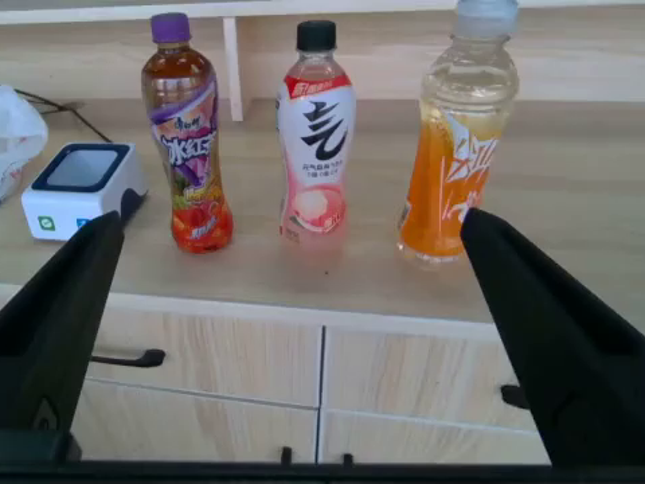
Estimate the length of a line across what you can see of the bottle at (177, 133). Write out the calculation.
Actual span ≈ 5.4 cm
Opposite edges: (153, 136), (217, 129)
Span in pixels = √((217 - 153)² + (136 - 129)²) = 64 px
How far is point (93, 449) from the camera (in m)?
0.634
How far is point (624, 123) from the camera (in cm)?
58.4
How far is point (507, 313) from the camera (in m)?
0.100
